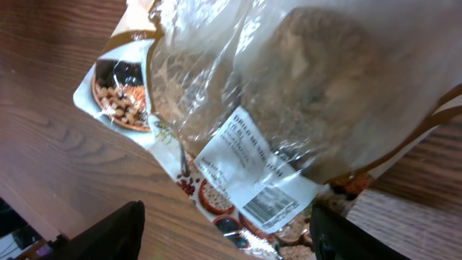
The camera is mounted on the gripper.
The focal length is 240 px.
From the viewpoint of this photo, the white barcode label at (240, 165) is 9.9 centimeters away.
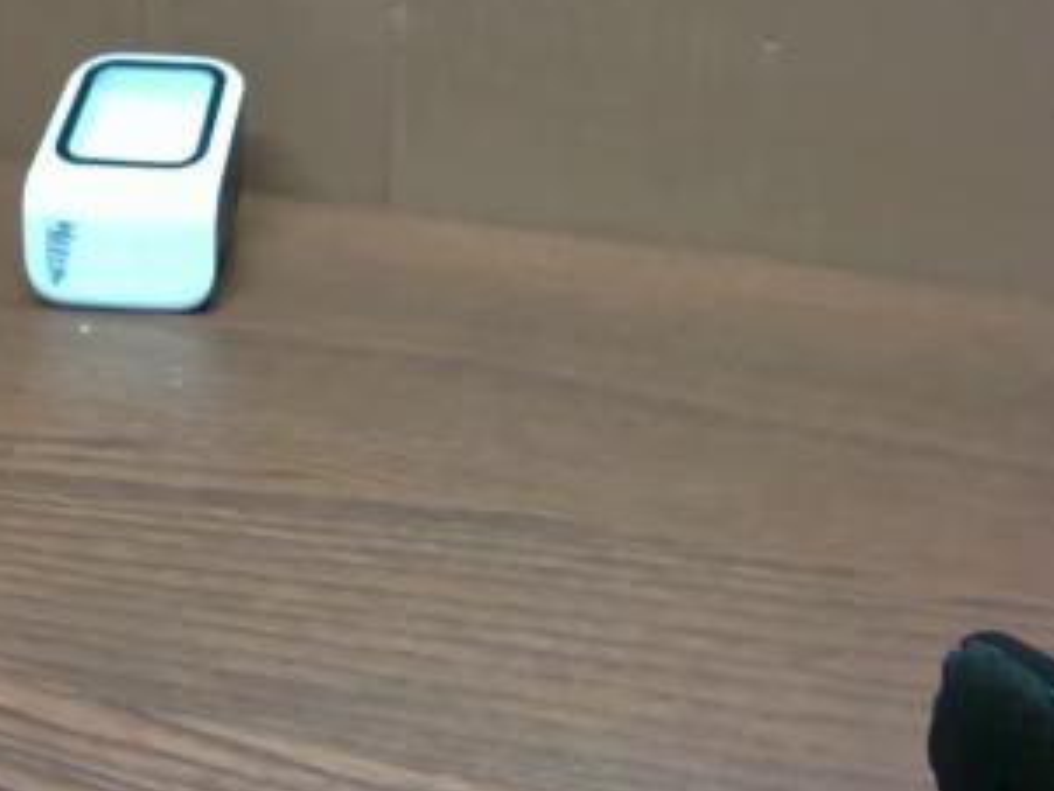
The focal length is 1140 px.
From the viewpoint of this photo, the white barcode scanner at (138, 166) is 52.8 centimeters away.
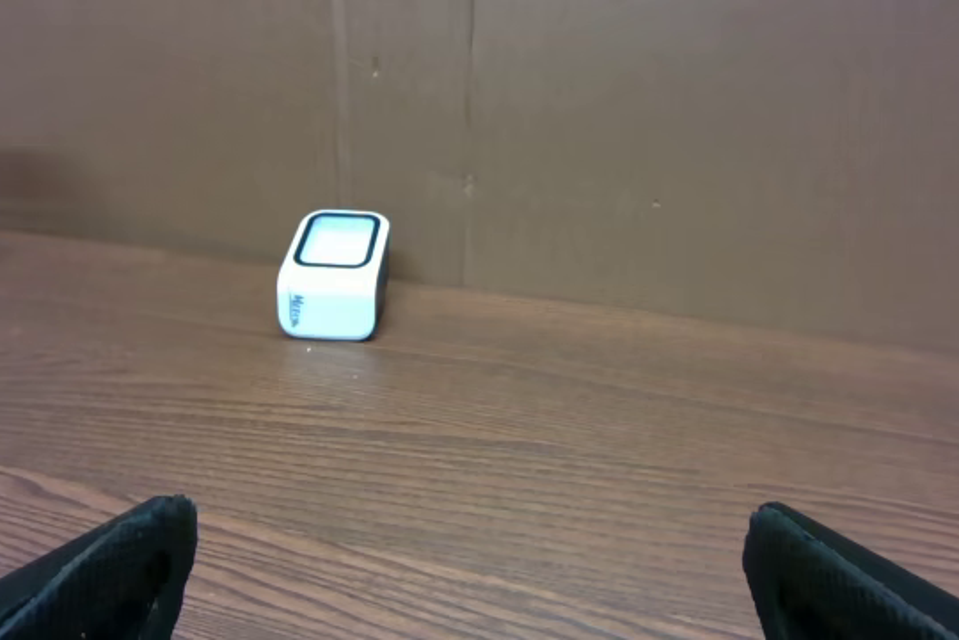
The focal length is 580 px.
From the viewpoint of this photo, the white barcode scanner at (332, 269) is 52.6 centimeters away.
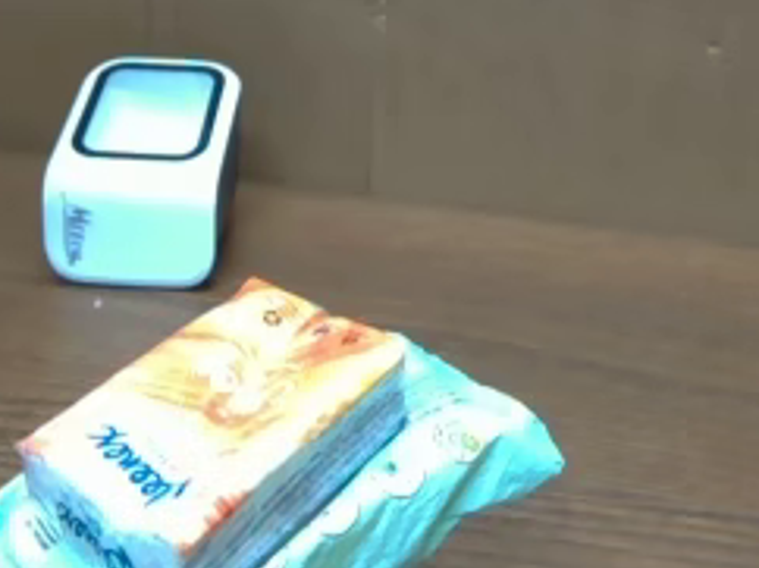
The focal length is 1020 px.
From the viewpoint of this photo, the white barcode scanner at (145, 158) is 52.7 centimeters away.
